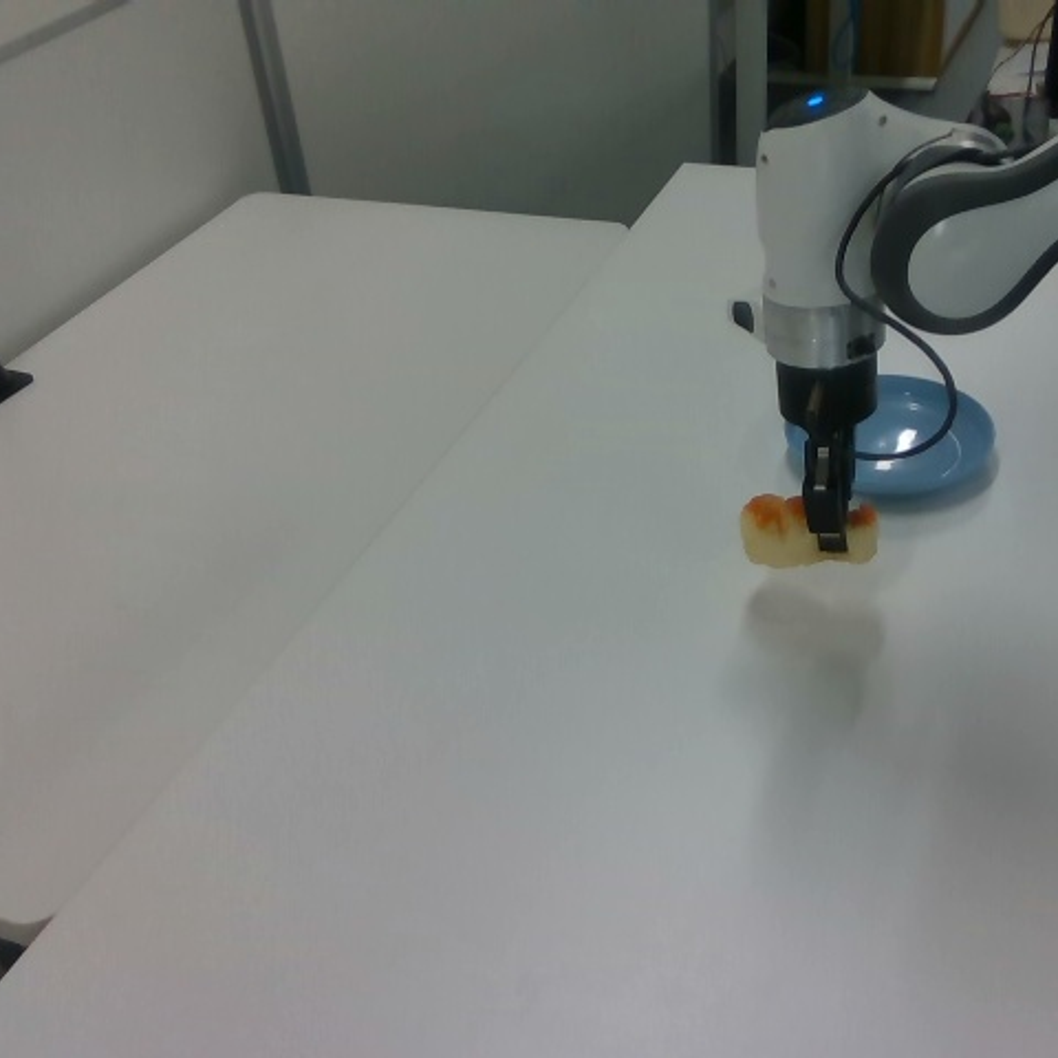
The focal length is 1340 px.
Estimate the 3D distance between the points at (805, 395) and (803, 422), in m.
0.023
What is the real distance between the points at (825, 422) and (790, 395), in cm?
3.2
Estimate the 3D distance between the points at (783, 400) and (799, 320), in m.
0.077
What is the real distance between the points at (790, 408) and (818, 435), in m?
0.029
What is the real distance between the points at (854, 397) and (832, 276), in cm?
10.0
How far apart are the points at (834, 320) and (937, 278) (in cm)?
12.6
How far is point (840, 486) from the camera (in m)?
1.032
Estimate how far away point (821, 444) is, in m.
0.993
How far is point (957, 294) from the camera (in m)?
0.815
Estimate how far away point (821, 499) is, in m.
0.992
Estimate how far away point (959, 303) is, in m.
0.819
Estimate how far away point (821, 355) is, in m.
0.947
